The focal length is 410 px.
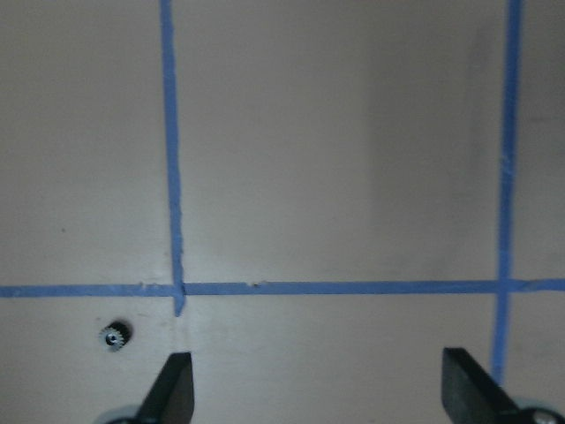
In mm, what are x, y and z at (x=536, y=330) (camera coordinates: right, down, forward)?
(189, 88, 305)

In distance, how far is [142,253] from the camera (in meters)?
0.33

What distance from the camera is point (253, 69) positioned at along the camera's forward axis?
0.973 ft

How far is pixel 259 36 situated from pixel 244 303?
0.20 m

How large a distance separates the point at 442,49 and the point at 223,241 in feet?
0.69

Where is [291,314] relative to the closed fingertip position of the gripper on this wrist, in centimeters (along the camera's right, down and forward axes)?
(-0.6, 2.1, 16.0)

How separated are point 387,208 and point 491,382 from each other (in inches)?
7.55

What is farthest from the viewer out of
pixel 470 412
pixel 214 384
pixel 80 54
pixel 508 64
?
pixel 214 384

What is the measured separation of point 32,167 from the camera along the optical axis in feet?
1.06

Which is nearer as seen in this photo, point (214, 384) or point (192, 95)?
point (192, 95)

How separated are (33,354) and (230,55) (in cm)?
29.6

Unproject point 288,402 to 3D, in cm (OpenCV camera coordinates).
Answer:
(0.4, 15.3, 33.2)

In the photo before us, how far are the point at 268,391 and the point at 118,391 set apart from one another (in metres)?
0.13

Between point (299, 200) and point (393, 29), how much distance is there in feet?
0.45

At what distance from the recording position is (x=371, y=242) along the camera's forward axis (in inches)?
12.09

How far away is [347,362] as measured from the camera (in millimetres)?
322

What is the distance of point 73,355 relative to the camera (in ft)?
1.12

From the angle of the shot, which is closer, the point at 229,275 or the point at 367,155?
the point at 367,155

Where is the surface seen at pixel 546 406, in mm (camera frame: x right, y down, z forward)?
(202, 149, 313)

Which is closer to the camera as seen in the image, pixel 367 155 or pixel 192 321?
pixel 367 155

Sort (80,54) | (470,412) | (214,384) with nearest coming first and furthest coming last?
(470,412)
(80,54)
(214,384)

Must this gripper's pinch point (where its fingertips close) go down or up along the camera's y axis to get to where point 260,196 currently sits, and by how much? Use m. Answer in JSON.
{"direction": "up", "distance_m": 0.070}

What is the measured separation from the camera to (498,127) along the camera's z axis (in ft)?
0.94

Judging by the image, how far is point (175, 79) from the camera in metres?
0.30

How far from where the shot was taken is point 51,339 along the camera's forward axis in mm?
343

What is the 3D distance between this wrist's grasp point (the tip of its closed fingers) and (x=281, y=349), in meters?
0.17

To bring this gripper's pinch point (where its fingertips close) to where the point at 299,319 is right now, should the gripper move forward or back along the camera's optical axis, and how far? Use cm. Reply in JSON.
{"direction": "forward", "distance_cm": 16.0}
